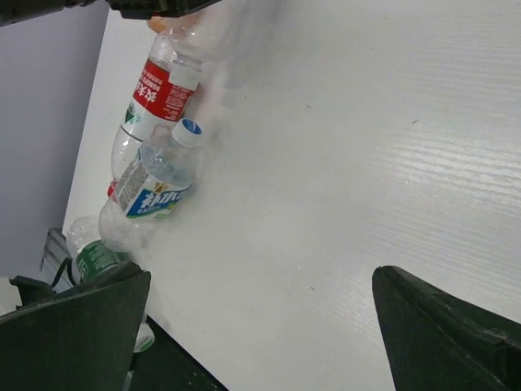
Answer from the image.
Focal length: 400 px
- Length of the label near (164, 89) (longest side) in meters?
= 0.095
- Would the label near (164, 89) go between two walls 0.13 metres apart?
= yes
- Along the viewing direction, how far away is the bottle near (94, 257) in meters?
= 0.542
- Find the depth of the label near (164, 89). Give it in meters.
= 0.463
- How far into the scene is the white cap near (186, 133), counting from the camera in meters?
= 0.435
